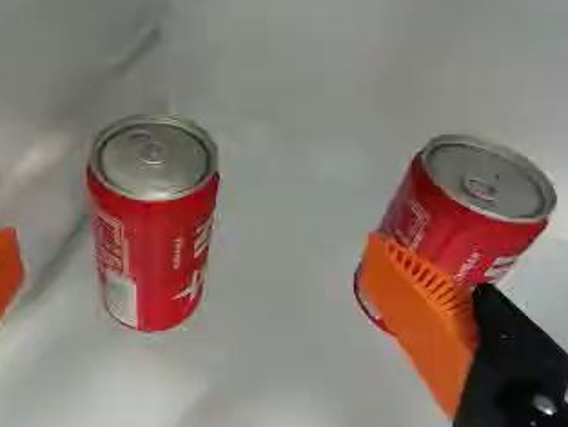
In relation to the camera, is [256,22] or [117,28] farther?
[256,22]

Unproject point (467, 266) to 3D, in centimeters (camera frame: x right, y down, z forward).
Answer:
(7.7, 2.1, 21.3)

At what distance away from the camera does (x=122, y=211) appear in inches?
6.43

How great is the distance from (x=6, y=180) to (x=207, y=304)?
14.8cm

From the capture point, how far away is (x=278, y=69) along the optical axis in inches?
13.06

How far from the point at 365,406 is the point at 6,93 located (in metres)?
0.246

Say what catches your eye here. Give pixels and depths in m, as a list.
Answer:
- soda can (153, 238): 0.174 m

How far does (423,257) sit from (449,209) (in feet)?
0.091

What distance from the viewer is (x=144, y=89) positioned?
291mm

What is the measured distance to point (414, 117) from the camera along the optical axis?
0.341m

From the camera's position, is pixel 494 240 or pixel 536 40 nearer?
pixel 494 240

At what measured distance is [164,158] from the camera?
6.80 inches

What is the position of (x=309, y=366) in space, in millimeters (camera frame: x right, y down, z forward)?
(12, 87, 277)

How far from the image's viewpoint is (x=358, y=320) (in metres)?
0.301

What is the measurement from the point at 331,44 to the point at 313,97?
0.142ft

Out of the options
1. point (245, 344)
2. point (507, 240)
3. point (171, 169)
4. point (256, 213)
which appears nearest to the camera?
point (171, 169)

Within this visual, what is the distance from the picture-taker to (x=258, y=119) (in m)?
0.357

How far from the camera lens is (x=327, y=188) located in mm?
364
